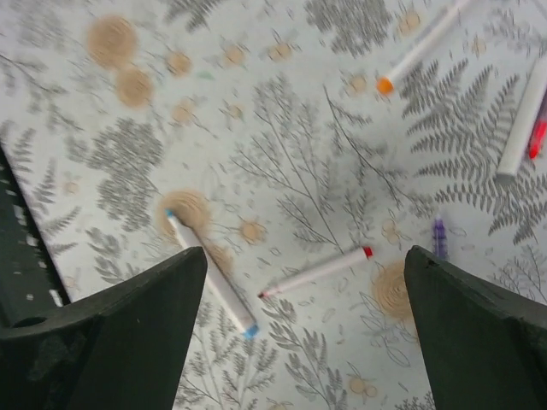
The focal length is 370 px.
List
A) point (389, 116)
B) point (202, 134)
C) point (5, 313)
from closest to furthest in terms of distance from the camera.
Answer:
1. point (389, 116)
2. point (202, 134)
3. point (5, 313)

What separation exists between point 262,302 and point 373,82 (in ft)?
0.59

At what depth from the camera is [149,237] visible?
28.9cm

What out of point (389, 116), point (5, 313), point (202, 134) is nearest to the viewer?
point (389, 116)

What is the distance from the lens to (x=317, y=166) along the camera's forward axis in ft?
0.89

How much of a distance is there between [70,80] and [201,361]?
0.784 feet

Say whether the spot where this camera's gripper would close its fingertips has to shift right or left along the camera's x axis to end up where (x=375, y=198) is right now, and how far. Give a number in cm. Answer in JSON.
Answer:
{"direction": "right", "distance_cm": 6.2}

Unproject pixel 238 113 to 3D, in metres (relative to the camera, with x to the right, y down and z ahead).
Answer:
(-0.025, -0.068, 0.279)

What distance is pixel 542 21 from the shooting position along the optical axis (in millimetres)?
246

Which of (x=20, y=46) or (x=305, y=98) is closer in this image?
(x=305, y=98)

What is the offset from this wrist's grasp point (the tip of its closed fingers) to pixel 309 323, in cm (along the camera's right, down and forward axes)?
(1.5, 6.7, 12.1)

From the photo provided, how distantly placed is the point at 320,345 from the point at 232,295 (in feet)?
0.24

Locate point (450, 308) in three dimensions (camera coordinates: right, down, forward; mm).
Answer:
(49, 29, 99)

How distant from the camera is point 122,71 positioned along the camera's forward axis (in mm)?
294

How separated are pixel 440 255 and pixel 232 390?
183 mm

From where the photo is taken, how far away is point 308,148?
271 millimetres

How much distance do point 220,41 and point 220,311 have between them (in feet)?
0.66

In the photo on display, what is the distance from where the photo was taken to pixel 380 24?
10.39 inches

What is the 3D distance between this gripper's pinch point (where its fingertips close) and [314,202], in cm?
12.4

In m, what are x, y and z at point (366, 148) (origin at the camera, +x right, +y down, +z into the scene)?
(0.068, -0.041, 0.265)

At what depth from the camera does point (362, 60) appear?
10.46 inches

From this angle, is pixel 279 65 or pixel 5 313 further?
pixel 5 313

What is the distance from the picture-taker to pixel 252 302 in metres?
0.28

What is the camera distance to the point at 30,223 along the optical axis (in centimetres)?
30.6

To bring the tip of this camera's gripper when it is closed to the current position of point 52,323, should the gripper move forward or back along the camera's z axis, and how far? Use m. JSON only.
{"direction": "back", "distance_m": 0.070}

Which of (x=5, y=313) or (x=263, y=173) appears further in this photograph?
(x=5, y=313)

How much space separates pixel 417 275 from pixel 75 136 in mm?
277
